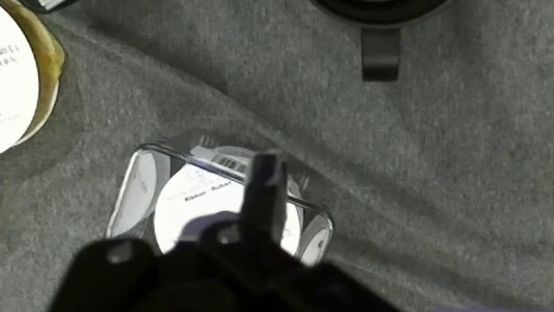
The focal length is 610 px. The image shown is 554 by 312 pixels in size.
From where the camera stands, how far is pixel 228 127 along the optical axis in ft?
1.184

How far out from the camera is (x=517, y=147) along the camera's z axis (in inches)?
13.33

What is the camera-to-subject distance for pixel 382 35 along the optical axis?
0.241 meters

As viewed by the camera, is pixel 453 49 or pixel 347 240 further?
pixel 347 240

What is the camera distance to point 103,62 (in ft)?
1.192

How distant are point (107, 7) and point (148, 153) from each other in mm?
105

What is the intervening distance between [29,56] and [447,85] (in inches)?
9.23

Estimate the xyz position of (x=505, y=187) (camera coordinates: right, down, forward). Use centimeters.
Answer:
(13.4, 1.9, 34.7)

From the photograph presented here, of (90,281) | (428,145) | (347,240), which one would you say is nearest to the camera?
(90,281)

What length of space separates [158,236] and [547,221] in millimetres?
227

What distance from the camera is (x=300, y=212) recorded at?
0.344m

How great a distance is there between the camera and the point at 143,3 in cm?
34.6

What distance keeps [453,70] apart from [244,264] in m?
0.255

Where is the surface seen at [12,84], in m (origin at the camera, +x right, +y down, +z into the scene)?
(-0.148, -0.041, 0.360)

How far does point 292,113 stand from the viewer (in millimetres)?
352

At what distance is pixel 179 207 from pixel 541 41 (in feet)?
0.726

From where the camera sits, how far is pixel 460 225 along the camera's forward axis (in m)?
0.358

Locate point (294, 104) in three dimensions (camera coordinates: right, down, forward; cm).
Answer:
(1.0, -3.0, 35.1)

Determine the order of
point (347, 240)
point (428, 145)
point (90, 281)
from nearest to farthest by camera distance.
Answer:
point (90, 281)
point (428, 145)
point (347, 240)

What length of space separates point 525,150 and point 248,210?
10.09 inches

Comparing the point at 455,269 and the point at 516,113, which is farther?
the point at 455,269

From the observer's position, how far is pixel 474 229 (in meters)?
0.357

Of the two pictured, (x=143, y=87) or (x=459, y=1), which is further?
(x=143, y=87)
